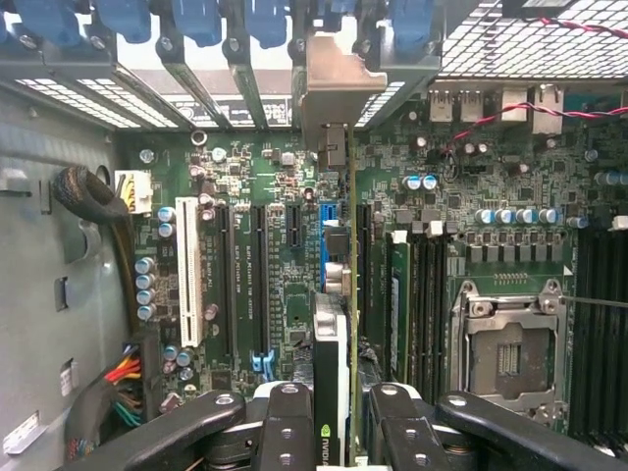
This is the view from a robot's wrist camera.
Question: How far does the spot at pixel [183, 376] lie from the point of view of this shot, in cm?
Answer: Looks like 23.4 centimetres.

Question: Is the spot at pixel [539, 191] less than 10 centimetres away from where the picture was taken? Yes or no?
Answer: no

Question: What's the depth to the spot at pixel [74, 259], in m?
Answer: That's 0.180 metres.

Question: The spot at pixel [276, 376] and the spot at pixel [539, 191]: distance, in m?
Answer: 0.200 metres

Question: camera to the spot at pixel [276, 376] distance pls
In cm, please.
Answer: Approximately 24.0 centimetres.

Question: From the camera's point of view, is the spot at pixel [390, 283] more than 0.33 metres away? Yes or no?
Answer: no

